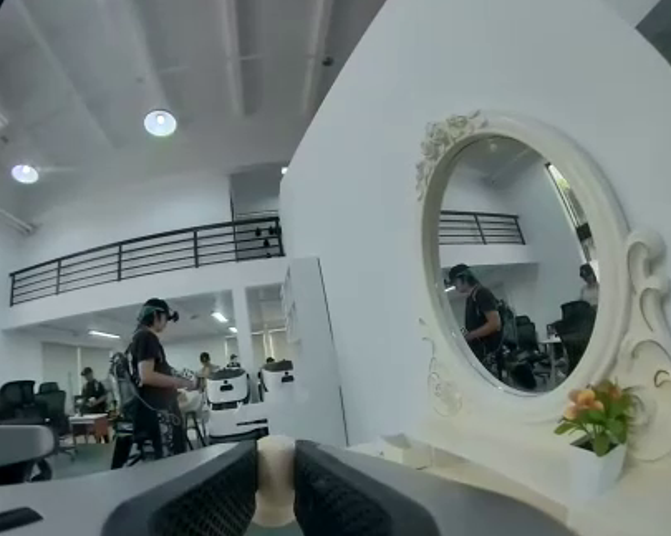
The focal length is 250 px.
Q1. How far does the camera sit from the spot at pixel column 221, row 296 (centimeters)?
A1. about 394.0 cm

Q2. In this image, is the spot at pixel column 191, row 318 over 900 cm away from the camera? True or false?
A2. false

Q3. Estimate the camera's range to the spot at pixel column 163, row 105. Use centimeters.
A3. about 385.8 cm

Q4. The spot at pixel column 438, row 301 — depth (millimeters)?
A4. about 734 mm

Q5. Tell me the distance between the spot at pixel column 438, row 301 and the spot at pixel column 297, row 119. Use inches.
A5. about 240.7 in

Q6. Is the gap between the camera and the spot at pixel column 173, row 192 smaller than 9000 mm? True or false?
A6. true

